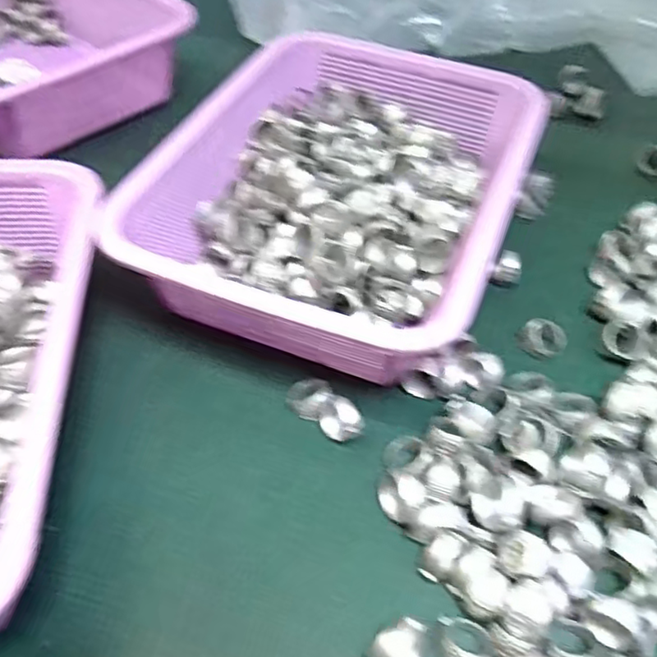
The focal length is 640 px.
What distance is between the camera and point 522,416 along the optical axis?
37.3 centimetres

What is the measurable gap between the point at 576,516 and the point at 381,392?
0.135 metres

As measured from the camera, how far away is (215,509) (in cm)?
34.0

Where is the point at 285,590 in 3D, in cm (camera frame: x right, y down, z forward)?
(-2.2, 13.1, 31.0)

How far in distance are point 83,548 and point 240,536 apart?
80mm

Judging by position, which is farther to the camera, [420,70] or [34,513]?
[420,70]

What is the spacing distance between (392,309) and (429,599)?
0.585 feet

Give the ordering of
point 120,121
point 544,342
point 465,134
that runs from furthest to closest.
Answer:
1. point 120,121
2. point 465,134
3. point 544,342

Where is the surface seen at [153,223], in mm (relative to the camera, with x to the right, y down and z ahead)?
(-112, -66, 411)

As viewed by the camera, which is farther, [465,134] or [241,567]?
[465,134]

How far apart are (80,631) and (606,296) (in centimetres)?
37.9

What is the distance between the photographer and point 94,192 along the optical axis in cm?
39.4

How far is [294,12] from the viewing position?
0.658 metres

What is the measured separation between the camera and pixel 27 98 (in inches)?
19.32

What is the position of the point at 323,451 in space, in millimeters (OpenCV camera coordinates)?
(-3, 72, 368)

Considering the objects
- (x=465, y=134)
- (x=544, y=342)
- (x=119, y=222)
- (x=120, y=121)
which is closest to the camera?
(x=119, y=222)

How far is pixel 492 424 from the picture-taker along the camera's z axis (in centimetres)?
36.8

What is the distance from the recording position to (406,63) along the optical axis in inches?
21.66

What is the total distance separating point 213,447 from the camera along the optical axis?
36.8 cm

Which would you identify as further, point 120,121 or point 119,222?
point 120,121

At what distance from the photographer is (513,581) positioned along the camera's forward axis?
29.6cm

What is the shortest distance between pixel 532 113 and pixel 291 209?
0.191 metres

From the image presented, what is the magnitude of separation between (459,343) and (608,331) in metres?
0.100
